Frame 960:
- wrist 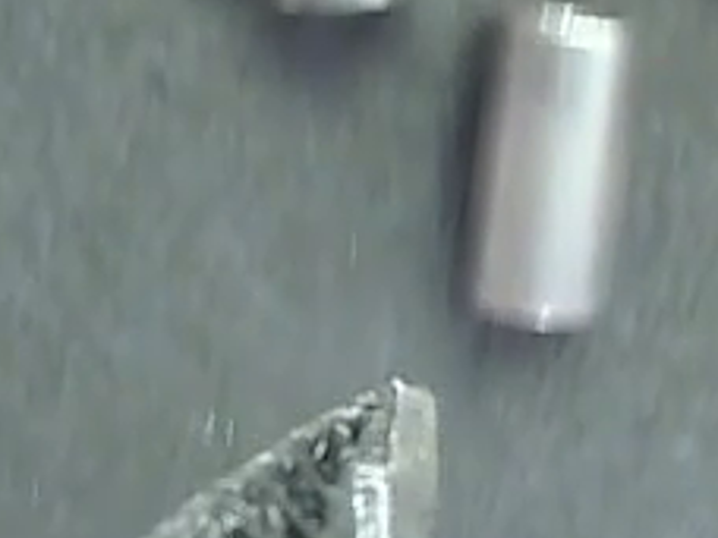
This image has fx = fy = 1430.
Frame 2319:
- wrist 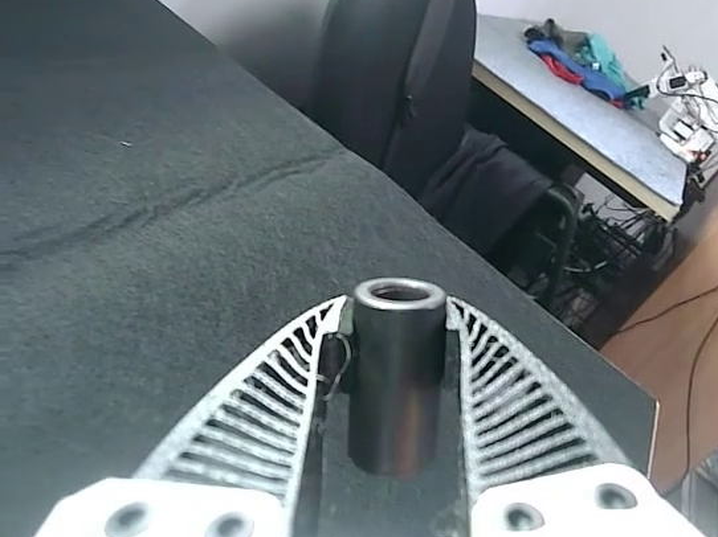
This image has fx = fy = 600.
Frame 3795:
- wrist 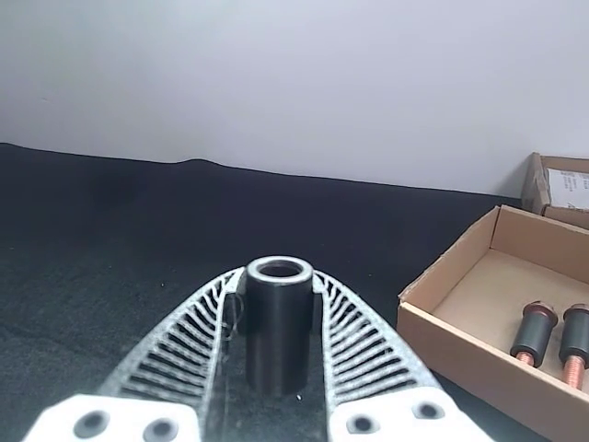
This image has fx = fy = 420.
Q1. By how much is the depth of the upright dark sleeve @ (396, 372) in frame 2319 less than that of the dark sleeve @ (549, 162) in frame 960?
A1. 59 millimetres

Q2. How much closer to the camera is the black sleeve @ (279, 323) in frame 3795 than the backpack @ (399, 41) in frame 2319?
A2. 488 millimetres

